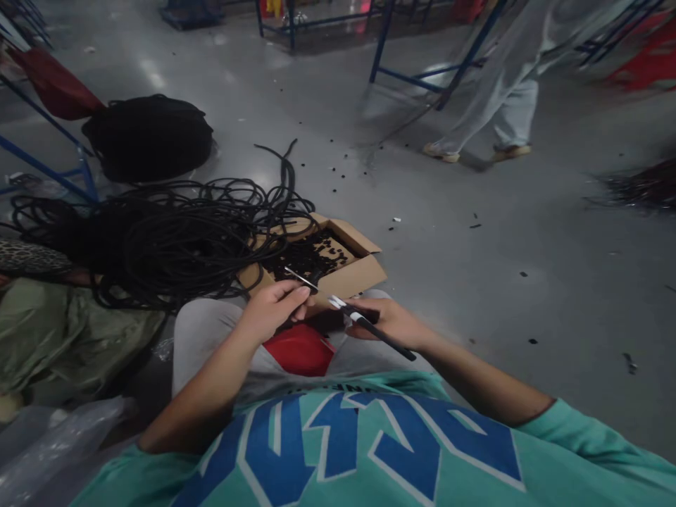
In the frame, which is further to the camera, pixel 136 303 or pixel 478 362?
pixel 136 303

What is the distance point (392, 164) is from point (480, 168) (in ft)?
1.85

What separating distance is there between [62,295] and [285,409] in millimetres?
1039

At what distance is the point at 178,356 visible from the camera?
352mm

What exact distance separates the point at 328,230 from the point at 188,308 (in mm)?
846

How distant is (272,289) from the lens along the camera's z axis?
0.827 ft

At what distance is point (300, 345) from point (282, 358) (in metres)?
0.05

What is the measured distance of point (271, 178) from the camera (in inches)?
53.87

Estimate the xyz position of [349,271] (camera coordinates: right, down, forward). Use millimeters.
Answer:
(45, 108, 1011)

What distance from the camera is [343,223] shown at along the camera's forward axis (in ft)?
3.69

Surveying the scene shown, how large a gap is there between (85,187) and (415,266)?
6.369 ft

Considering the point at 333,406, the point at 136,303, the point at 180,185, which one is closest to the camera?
the point at 333,406

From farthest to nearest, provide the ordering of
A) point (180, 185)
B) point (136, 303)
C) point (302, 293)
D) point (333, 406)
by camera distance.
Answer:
1. point (180, 185)
2. point (136, 303)
3. point (302, 293)
4. point (333, 406)

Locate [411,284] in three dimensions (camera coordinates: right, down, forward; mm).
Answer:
(341, 199, 1153)

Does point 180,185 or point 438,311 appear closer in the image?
point 438,311

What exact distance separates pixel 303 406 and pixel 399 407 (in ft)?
0.27

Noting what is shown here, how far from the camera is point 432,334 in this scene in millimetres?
274

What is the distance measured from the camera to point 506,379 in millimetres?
268

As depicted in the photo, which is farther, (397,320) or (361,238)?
(361,238)

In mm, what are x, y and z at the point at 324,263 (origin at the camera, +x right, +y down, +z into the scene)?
(-67, 65, 1060)

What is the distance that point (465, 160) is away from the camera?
1.63 metres

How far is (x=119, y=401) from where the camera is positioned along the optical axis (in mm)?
282

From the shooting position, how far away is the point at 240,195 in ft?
4.13
